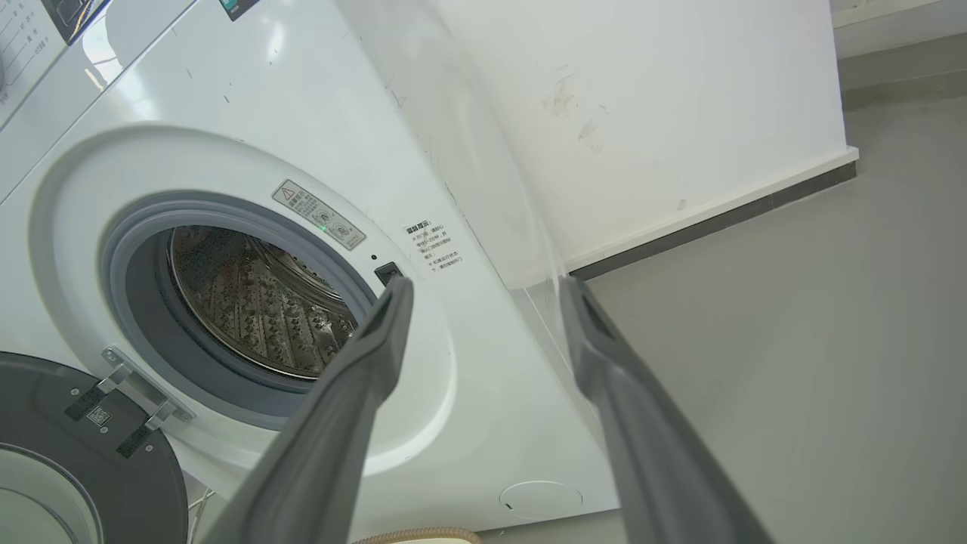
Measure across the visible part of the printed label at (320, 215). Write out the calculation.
Physical size ≈ 8.3 cm
Endpoints: (279, 187), (360, 242)
Apparent size = √((360 − 279)² + (242 − 187)²) = 98 px
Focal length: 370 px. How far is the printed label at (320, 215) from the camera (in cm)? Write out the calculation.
Depth = focal length × physical size / apparent size = 370 × 8.3 / 98 = 31.3 cm
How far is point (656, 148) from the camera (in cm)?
84.4
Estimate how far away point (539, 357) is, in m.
0.38
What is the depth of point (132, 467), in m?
0.45
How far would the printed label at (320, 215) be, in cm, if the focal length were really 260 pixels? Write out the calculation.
Depth = focal length × physical size / apparent size = 260 × 8.3 / 98 = 22.0 cm
